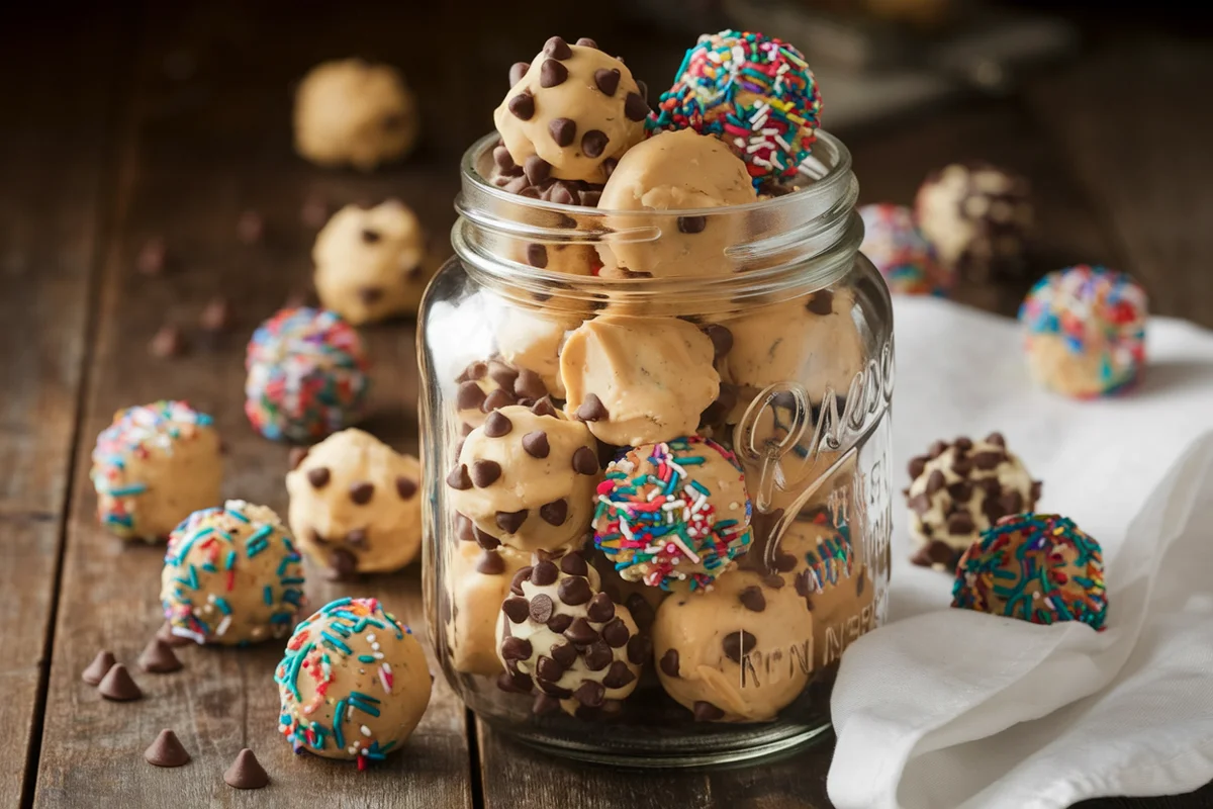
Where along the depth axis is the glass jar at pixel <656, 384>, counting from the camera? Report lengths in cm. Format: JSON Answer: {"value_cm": 47.6}
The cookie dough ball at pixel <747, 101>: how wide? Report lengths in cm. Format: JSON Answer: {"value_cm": 3.1}
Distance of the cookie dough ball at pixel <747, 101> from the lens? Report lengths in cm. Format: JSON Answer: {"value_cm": 49.0}
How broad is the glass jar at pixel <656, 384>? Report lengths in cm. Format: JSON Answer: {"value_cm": 9.5}
